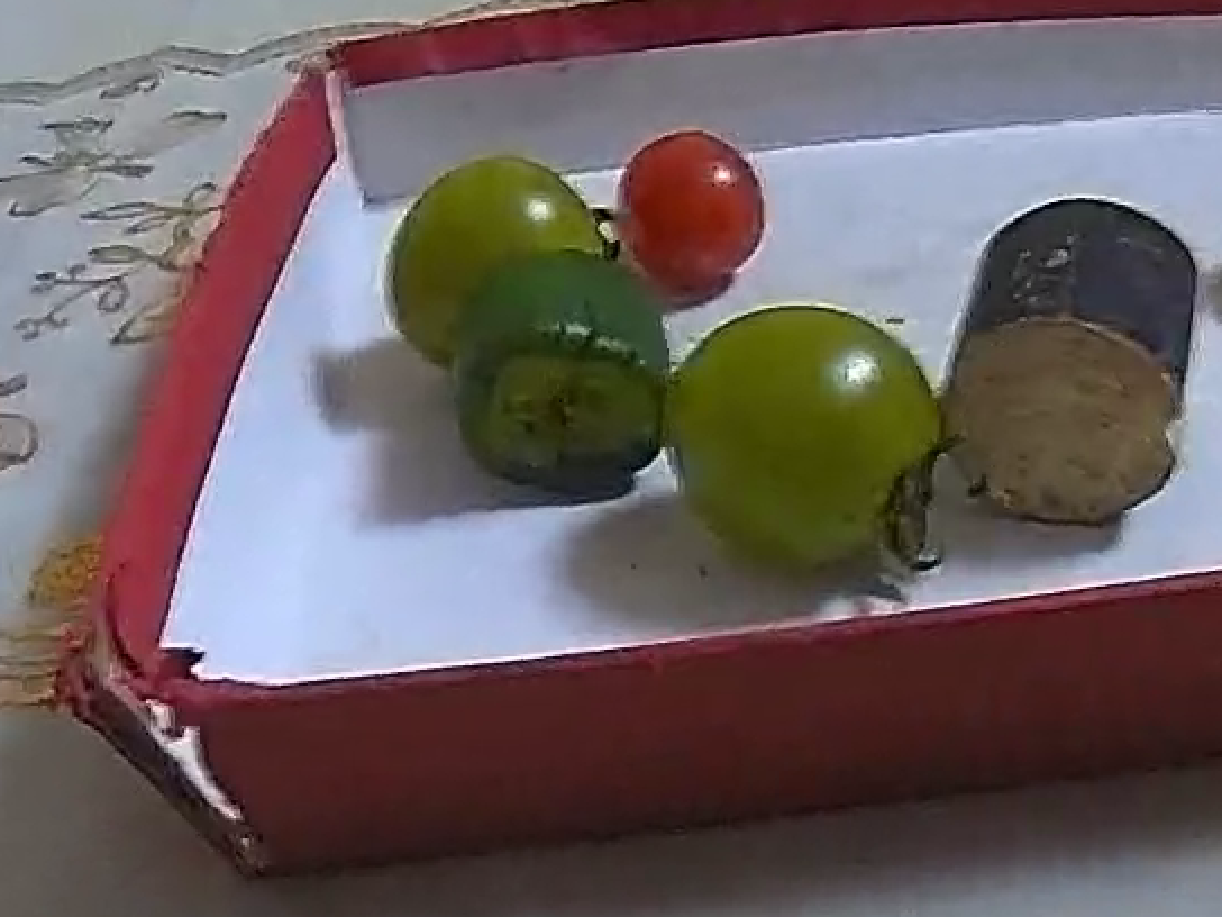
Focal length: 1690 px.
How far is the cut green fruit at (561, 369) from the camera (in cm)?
23.6
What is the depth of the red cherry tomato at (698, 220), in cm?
28.3
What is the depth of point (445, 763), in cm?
17.1
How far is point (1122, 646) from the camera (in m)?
0.165
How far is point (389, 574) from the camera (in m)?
0.229
